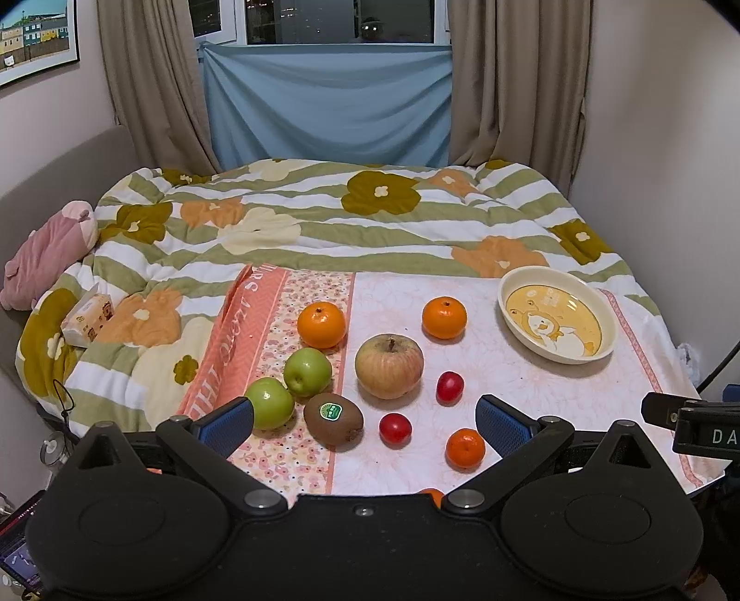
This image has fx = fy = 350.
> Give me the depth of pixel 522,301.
Pixel 522,301 sits about 493 mm away.
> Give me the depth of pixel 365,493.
Pixel 365,493 sits about 303 mm away.
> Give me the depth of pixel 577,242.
Pixel 577,242 sits about 951 mm away.
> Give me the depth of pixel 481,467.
Pixel 481,467 sits about 319 mm away.
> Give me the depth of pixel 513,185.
Pixel 513,185 sits about 1158 mm away.
